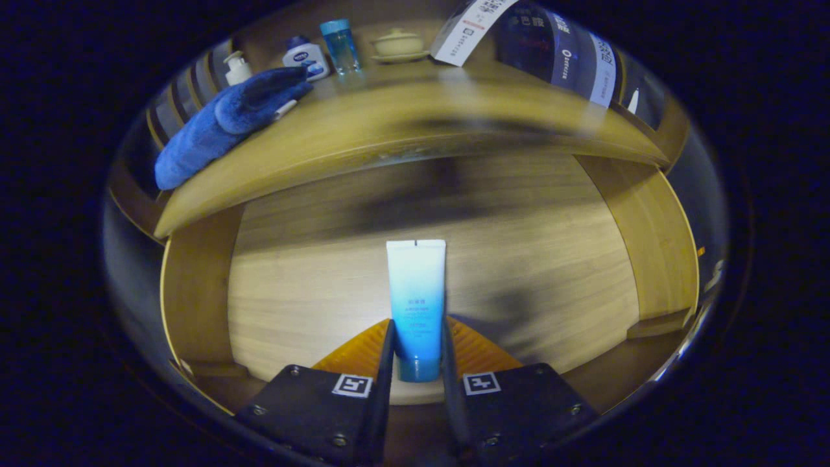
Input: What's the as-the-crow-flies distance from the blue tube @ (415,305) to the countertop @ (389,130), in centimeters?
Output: 12.2
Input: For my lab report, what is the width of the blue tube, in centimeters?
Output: 3.7
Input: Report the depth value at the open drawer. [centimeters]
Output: 17.9
